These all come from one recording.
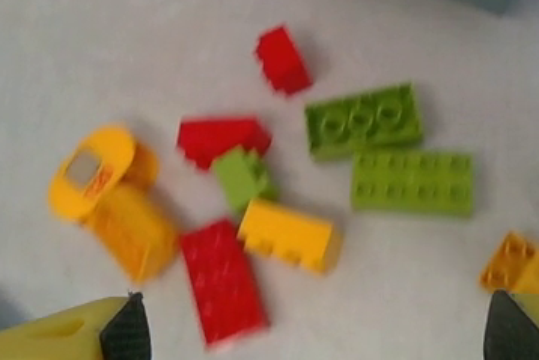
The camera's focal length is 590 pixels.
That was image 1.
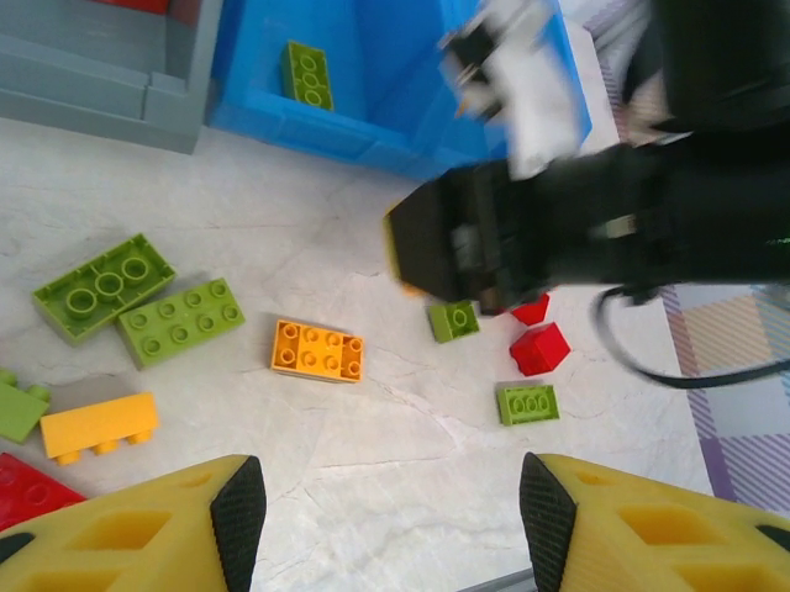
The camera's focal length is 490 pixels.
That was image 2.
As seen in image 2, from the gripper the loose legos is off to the left.
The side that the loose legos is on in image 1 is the right.
